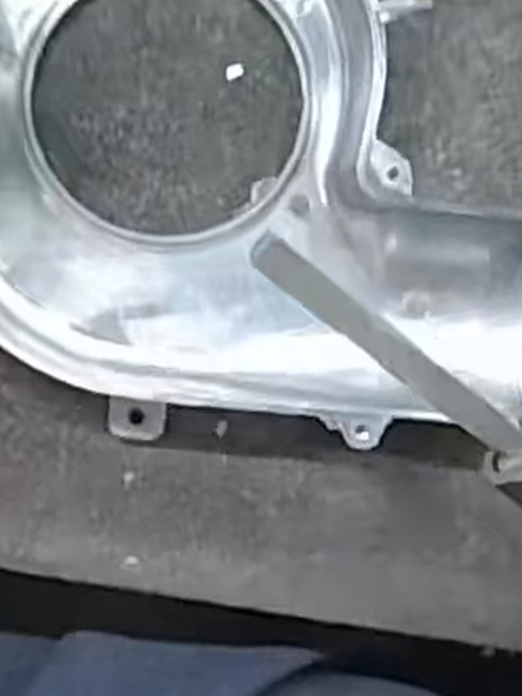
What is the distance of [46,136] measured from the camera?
318 millimetres

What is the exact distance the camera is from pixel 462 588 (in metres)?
0.342

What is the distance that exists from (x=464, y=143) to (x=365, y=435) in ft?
0.318

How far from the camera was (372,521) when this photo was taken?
34.0cm

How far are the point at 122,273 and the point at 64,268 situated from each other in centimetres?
1.8

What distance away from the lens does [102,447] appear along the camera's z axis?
1.080ft

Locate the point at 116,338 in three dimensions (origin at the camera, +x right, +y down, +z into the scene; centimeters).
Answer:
(-4.3, -0.3, 32.4)

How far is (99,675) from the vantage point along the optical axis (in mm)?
387

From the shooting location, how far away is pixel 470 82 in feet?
1.084

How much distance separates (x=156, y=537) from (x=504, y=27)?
0.189 m

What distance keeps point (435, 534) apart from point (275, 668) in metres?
0.082

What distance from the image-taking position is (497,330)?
33.5 cm

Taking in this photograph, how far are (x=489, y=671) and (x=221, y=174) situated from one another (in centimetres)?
23.8

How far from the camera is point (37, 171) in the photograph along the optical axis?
319 mm

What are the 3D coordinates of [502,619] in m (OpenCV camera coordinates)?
(0.074, 0.083, 0.344)

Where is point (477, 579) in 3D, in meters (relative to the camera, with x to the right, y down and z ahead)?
(0.066, 0.070, 0.342)

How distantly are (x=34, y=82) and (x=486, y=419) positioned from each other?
0.531 ft

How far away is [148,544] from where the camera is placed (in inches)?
13.15
